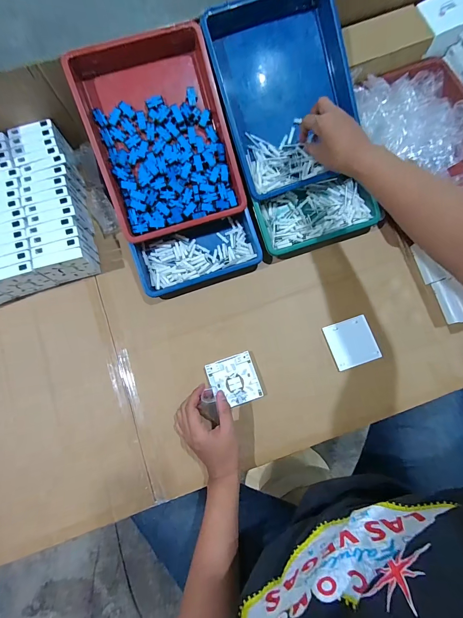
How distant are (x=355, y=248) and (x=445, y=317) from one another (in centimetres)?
21.4

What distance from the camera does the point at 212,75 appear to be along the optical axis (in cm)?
50.5

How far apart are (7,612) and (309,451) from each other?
1275 millimetres

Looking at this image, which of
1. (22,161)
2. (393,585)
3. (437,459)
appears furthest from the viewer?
(22,161)

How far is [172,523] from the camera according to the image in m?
0.51

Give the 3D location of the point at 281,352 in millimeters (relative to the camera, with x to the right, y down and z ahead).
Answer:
(98, 85, 574)

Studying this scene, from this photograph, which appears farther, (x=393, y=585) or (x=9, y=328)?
(x=9, y=328)

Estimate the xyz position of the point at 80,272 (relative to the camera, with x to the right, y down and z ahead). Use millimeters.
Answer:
(-300, -72, 587)

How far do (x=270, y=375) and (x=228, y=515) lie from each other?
9.14 inches

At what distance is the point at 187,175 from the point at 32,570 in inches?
61.49

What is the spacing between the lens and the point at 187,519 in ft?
1.68

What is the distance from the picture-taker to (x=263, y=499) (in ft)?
1.87

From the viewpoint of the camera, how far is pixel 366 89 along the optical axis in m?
0.60

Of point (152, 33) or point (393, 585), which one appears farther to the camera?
point (152, 33)

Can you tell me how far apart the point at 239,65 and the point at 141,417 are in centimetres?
67.1

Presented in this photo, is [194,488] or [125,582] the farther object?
[125,582]

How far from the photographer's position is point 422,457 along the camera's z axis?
49.8 centimetres

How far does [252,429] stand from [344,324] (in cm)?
26.4

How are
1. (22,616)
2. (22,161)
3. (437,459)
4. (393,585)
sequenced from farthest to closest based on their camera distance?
(22,616) > (22,161) > (437,459) > (393,585)

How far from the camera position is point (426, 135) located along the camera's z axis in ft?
1.92

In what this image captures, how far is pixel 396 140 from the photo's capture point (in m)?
0.59

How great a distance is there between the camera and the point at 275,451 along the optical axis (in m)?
0.53

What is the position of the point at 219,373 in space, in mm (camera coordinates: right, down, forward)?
(-22, 121, 554)
